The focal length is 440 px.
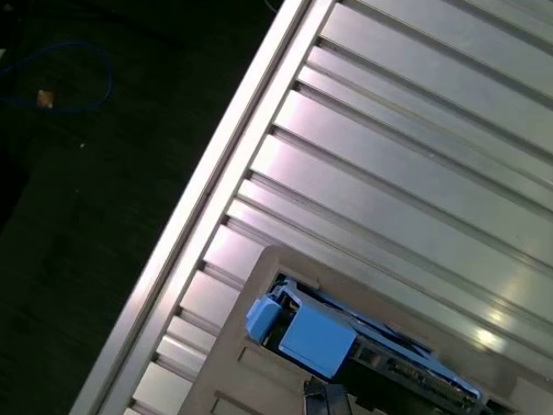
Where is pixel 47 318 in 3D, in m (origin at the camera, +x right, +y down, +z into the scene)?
(-0.608, 0.297, 1.165)

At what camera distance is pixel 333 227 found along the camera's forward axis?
1.101 ft

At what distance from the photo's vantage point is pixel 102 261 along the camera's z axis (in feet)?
3.843

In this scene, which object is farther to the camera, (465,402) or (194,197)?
(194,197)

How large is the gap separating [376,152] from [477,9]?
0.140 metres

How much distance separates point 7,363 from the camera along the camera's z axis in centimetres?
116.1

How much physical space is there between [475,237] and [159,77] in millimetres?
1072

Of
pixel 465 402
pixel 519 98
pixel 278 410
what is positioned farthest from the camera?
pixel 519 98

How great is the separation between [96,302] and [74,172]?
1.159 feet

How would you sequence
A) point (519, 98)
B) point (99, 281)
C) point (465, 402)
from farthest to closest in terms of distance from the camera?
point (99, 281) → point (519, 98) → point (465, 402)

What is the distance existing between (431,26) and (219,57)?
0.949 meters

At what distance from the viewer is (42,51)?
123.7 centimetres

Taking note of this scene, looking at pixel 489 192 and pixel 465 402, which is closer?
pixel 465 402

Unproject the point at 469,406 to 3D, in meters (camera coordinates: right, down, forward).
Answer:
(0.080, 0.083, 0.172)

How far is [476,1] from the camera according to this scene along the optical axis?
34.3 centimetres

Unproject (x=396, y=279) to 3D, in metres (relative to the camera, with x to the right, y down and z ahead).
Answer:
(0.093, 0.056, 0.330)

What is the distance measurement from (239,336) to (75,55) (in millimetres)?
1169

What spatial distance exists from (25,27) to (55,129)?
289 millimetres

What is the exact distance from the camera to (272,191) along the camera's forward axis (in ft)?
1.125

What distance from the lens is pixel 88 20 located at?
124.2 centimetres

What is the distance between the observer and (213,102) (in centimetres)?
119.9

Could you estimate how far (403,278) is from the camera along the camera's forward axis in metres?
0.329
